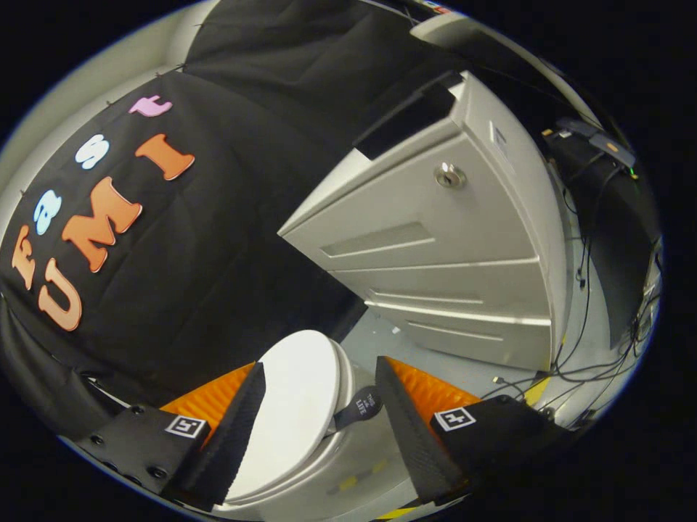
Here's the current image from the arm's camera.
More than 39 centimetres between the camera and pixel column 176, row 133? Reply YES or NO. YES.
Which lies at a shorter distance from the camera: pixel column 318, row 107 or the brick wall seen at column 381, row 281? No brick wall in view.
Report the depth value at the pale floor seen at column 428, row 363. 67.5 centimetres.
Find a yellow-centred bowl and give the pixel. Can't see any yellow-centred bowl.
